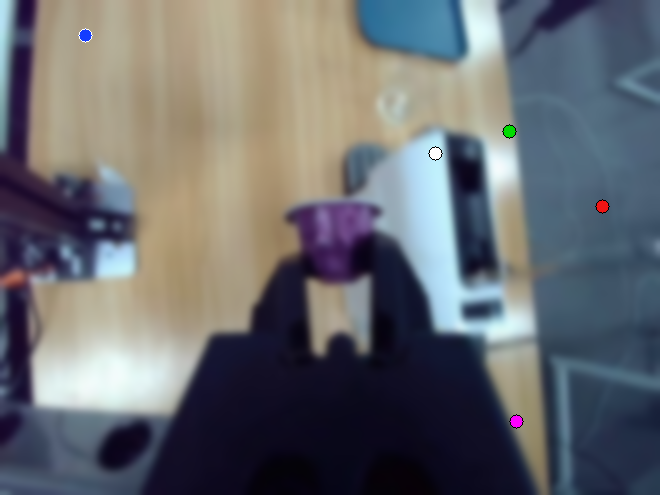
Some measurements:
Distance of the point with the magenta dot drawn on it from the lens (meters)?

About 0.589 m

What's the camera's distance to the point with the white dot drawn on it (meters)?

About 0.297 m

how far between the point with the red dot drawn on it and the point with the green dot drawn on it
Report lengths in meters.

About 1.916 m

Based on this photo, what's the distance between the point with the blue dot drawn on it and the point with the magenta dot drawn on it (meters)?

About 0.915 m

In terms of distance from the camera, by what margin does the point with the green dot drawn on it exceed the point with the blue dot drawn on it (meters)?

About 0.272 m

